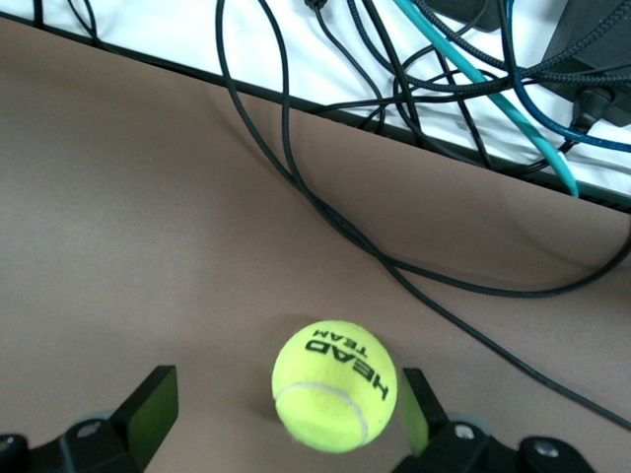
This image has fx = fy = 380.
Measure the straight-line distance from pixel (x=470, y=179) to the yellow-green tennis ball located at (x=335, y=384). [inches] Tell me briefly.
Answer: Approximately 6.8 inches.
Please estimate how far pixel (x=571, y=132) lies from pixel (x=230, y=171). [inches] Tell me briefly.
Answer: Just about 8.9 inches.
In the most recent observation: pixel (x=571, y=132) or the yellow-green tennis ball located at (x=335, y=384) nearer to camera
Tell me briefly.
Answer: Looks like the yellow-green tennis ball located at (x=335, y=384).
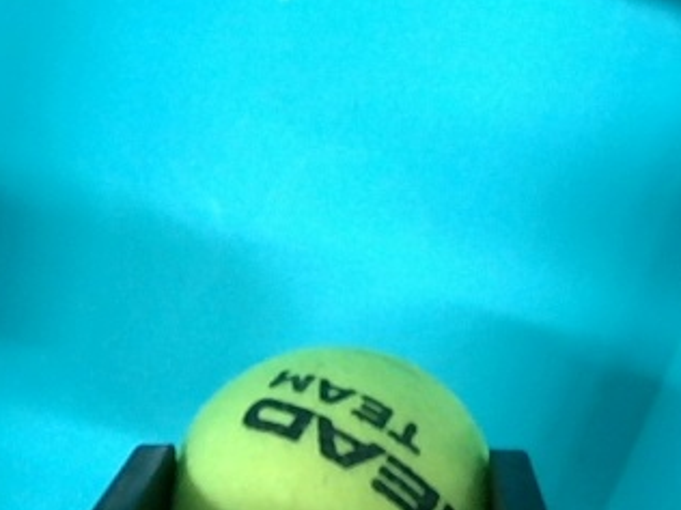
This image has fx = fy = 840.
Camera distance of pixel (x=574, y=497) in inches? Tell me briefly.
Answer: It's roughly 10.6 inches from the lens.
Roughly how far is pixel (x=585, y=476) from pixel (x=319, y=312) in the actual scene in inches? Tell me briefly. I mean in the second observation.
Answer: Approximately 4.0 inches.
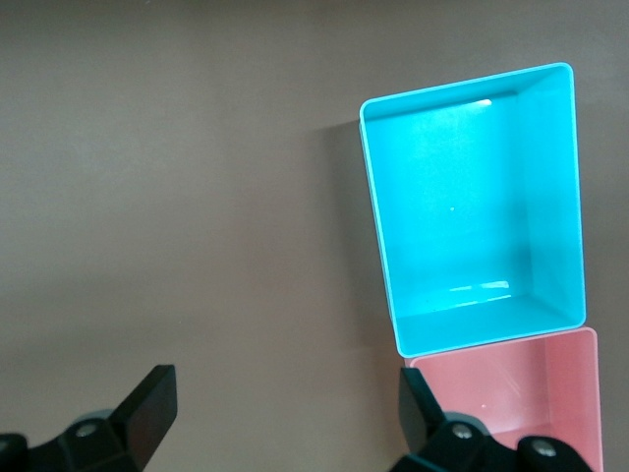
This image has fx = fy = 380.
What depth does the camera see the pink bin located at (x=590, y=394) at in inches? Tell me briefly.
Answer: 20.2 inches or so.
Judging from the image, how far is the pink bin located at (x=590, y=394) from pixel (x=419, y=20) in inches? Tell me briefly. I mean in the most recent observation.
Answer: Around 21.9 inches, point to point.
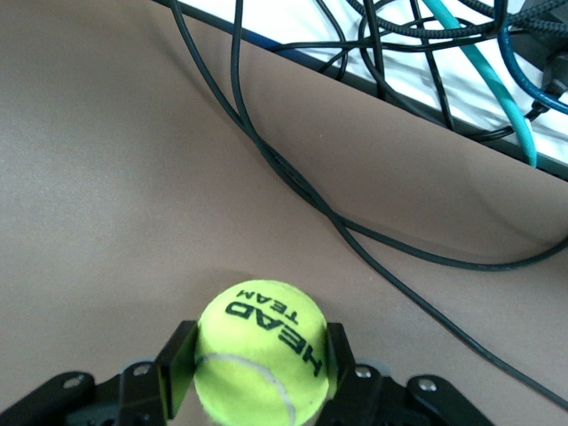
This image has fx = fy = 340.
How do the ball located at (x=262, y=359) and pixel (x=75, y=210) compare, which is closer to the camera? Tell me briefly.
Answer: The ball located at (x=262, y=359) is closer to the camera.
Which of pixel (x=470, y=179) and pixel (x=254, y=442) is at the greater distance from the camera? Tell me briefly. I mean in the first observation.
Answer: Pixel (x=470, y=179) is further away.
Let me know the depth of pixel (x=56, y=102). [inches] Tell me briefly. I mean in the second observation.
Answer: 8.8 inches or so.
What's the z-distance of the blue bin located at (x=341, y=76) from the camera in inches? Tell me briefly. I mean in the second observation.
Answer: I'd estimate 8.8 inches.
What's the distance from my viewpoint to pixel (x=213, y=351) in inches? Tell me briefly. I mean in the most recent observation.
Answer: Roughly 5.3 inches from the viewpoint.
